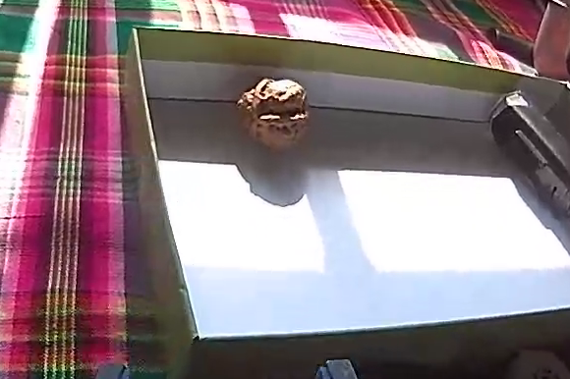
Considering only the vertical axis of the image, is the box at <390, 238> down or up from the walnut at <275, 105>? Down.
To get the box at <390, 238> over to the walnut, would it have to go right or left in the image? Left.
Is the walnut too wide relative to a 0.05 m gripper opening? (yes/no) No.
